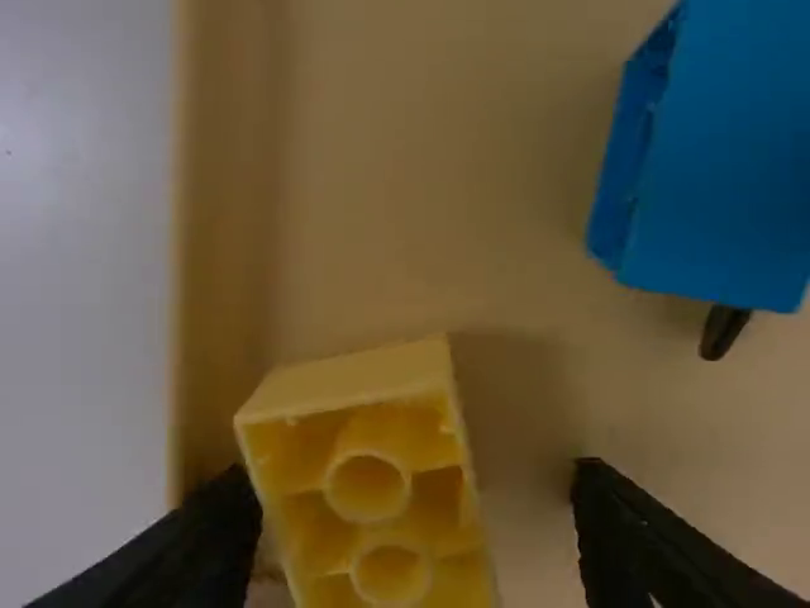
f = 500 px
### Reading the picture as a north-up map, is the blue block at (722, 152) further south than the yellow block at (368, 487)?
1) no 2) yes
1)

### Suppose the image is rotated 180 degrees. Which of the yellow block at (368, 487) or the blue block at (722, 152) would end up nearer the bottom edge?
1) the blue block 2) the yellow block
1)

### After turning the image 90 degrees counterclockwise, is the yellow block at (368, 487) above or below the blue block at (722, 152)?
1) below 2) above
1)

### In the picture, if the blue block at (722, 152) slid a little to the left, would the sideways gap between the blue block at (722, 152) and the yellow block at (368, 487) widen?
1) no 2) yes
1)

